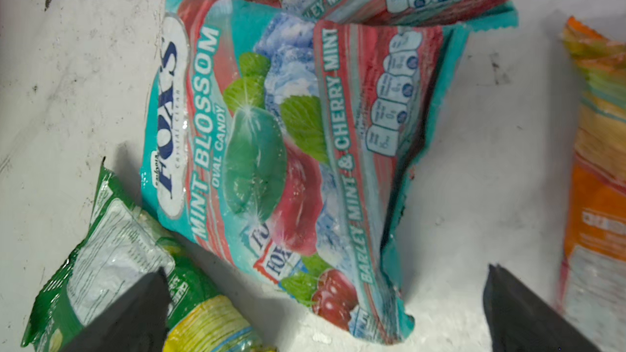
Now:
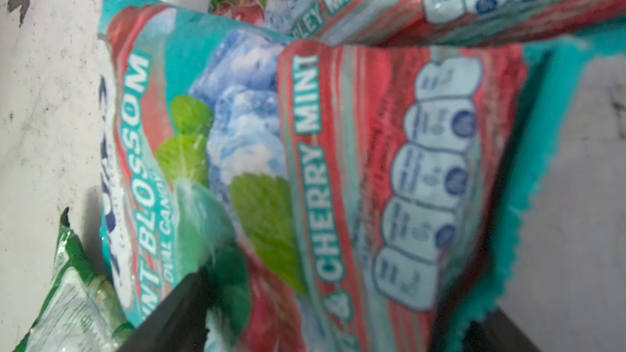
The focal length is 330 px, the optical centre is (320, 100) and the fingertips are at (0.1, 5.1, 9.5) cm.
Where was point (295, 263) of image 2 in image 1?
[322, 143]
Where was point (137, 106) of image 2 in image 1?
[210, 61]
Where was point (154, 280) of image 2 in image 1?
[203, 188]
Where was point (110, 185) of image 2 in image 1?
[173, 121]
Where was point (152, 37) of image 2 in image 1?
[217, 15]
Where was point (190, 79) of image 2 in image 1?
[252, 42]
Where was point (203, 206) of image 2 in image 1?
[258, 121]
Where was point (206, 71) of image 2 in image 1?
[263, 37]
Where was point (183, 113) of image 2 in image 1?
[248, 63]
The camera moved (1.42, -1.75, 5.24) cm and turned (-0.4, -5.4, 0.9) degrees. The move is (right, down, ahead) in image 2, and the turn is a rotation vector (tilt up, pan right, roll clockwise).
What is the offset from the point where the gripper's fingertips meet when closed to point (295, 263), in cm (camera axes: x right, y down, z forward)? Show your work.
In image 1: (322, 143)
Lens distortion: small
With the camera's turn undone = (322, 143) rotated by (0.4, 5.4, -0.9) degrees = (354, 141)
Parallax in y = 141 − 263 = -122 px
Pixels from centre = 141 − 100 = 41 px
Depth = (focal length × move down − pixels from centre × move ahead) ÷ parallax = (330 × (-1.75) − 41 × 5.24) ÷ (-122) = (-577.5 − 214.84) ÷ (-122) = -792.34 ÷ (-122) = 6.5 cm
Right of the camera ≈ -0.5 cm
Down from the camera ≈ 3.0 cm
From the fingertips = (right, down, depth) − fingertips = (-0.5, 3.0, 6.5) − (0.1, 5.1, 9.5) = (-0.6, -2.1, -3.0) cm
Is that point where the fingertips would close? no
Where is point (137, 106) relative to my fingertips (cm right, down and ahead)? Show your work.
In image 1: (210, 61)
Lens distortion: small
With the camera's turn undone = (210, 61) rotated by (0.4, 5.4, -0.9) degrees = (243, 61)
Parallax in x = 243 − 137 = 106 px
Pixels from centre = 243 − 320 = -77 px
Depth = (focal length × move right − pixels from centre × move ahead) ÷ parallax = (330 × 1.42 − (-77) × 5.24) ÷ 106 = (468.6 − (-403.48)) ÷ 106 = 872.08 ÷ 106 = 8.2 cm
Right of the camera = (x − centre x) × depth ÷ focal length = (137 − 320) × 8.2 ÷ 330 = -4.5 cm
Down from the camera = (y − centre y) × depth ÷ focal length = (106 − 100) × 8.2 ÷ 330 = 0.1 cm
From the fingertips = (right, down, depth) − fingertips = (-4.5, 0.1, 8.2) − (0.1, 5.1, 9.5) = (-4.6, -5.0, -1.3) cm
Is that point where the fingertips would close? no
